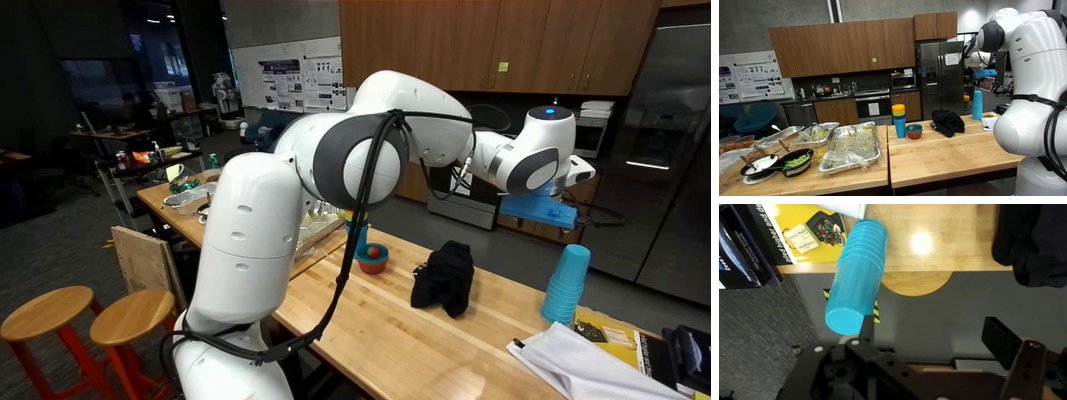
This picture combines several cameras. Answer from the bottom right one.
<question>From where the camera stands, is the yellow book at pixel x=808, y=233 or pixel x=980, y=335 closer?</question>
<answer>The yellow book at pixel x=808, y=233.</answer>
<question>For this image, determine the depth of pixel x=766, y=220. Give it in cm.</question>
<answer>39.3 cm.</answer>
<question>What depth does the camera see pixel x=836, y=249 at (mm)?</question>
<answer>430 mm.</answer>
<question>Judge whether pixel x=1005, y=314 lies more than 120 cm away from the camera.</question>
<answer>Yes.</answer>
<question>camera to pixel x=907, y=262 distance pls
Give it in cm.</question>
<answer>45.4 cm.</answer>
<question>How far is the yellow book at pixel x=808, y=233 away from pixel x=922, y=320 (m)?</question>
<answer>1.618 m.</answer>
